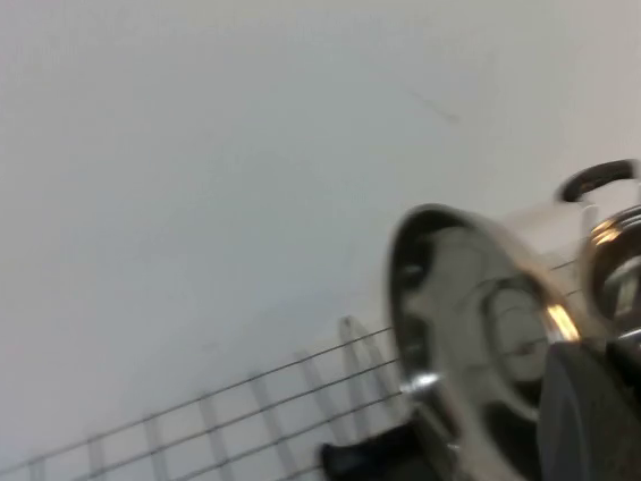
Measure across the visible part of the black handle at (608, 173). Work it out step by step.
True size ≈ 7.8 cm
Edges: (557, 195), (637, 162)
Apparent size = √((637 − 557)² + (195 − 162)²) = 87 px
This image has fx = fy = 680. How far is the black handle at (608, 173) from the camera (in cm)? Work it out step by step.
Depth = focal length × true size / apparent size = 680 × 7.8 / 87 = 61.0 cm
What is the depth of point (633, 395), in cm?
9.1
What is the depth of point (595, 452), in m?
0.077
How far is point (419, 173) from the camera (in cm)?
57.9
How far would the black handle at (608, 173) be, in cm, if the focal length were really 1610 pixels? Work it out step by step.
Depth = focal length × true size / apparent size = 1610 × 7.8 / 87 = 144.3 cm
